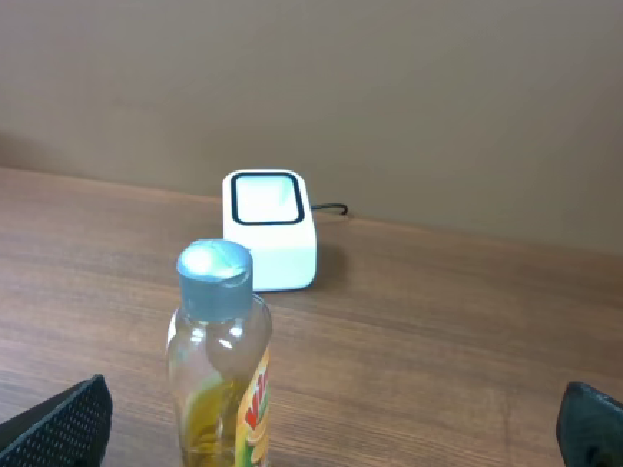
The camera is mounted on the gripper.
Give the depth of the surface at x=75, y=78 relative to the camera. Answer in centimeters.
Around 67.2 cm
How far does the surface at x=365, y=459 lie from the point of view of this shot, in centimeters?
Around 29.5 cm
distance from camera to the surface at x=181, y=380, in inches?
Around 8.0 in
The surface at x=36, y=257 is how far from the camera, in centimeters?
Around 51.1 cm
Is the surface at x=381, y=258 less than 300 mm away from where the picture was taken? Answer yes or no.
No
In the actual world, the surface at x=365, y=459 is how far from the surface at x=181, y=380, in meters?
Around 0.152 m
